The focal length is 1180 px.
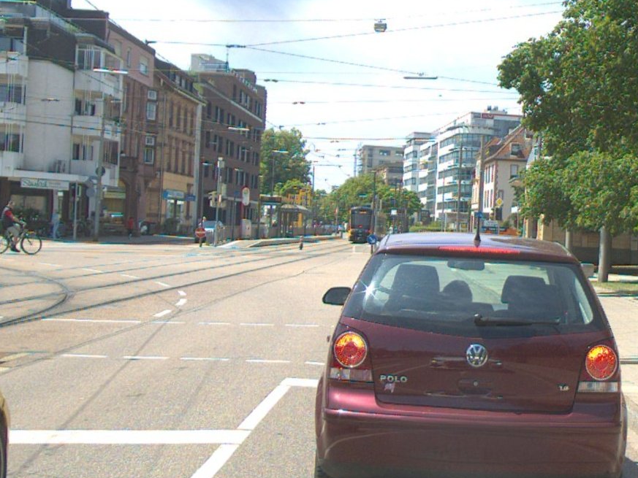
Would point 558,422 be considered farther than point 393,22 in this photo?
No

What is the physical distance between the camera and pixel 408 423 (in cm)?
559

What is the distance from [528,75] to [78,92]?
55.6 m

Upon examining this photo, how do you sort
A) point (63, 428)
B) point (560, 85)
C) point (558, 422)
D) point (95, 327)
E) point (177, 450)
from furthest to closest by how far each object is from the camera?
point (560, 85), point (95, 327), point (63, 428), point (177, 450), point (558, 422)

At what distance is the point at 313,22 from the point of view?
4318 cm

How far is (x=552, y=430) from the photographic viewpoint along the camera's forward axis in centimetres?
556

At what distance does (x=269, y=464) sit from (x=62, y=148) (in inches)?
2804

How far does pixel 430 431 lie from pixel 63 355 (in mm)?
8547

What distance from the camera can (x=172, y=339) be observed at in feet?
49.8

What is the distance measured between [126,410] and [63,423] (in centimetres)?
63

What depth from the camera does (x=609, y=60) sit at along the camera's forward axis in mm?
29236

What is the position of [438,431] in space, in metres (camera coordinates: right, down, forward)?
(0.58, 0.89, 5.66)

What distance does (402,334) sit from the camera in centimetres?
581

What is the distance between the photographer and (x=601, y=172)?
129ft

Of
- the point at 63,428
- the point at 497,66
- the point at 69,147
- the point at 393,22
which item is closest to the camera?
the point at 63,428

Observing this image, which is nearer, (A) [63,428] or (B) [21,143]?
(A) [63,428]

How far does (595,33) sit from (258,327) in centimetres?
1103

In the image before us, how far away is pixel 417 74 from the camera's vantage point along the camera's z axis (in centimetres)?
5848

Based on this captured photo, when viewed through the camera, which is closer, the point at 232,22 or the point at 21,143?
the point at 232,22

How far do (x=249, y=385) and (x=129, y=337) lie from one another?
15.8 feet

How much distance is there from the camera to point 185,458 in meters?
7.67

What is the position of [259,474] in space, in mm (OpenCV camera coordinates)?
(-355, 1356, 7229)

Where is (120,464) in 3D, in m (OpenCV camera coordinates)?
(-1.21, 1.32, 7.49)
